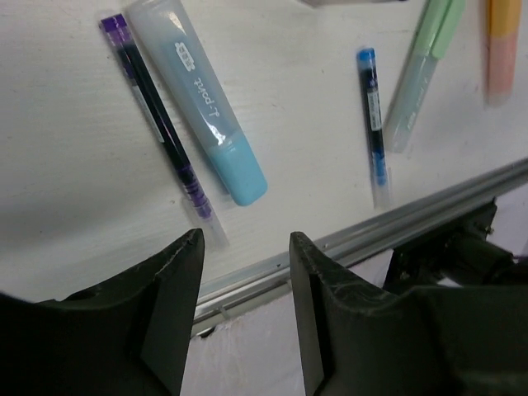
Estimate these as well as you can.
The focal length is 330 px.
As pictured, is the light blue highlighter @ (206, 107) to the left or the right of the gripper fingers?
Left.
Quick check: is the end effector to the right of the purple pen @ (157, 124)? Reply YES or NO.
YES.
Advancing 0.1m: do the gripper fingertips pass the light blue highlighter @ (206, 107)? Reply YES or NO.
YES.
